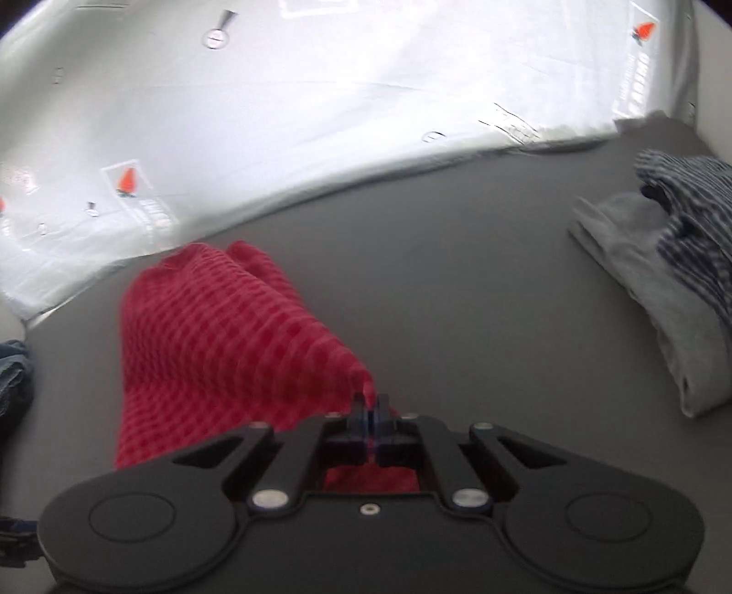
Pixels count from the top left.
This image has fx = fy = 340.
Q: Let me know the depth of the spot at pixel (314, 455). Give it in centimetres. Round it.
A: 8 centimetres
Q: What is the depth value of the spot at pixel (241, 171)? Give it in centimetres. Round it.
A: 45 centimetres
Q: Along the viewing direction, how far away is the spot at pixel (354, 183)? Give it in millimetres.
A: 489 millimetres
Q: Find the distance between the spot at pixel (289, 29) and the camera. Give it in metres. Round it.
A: 0.29 metres
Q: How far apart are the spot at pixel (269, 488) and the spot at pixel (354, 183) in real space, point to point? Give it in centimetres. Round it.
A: 49 centimetres
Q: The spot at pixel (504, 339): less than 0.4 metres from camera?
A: yes
